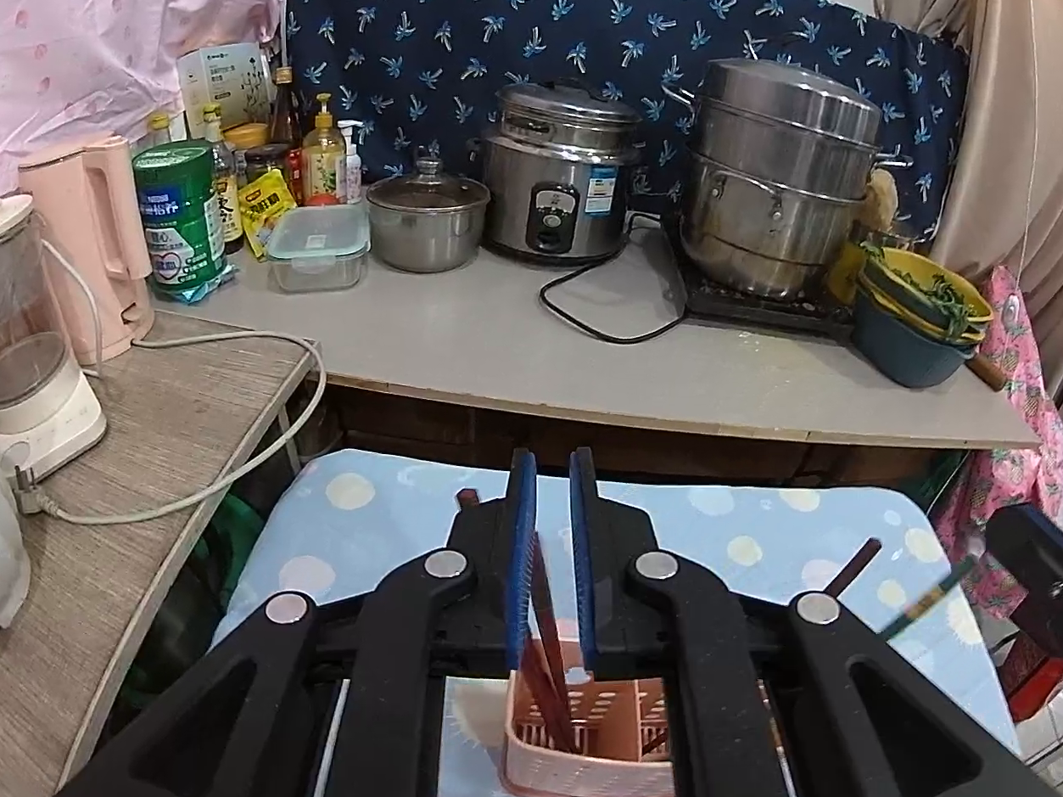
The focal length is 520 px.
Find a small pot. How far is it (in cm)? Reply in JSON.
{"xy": [429, 218], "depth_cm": 70.9}
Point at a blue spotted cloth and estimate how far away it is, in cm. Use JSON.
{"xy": [383, 524], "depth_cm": 42.0}
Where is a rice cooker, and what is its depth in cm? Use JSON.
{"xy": [561, 184], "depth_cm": 73.1}
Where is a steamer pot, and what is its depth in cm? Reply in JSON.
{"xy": [781, 176], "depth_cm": 61.4}
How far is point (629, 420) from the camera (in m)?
0.540
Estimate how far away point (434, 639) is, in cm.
6.4
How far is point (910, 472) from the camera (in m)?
0.746
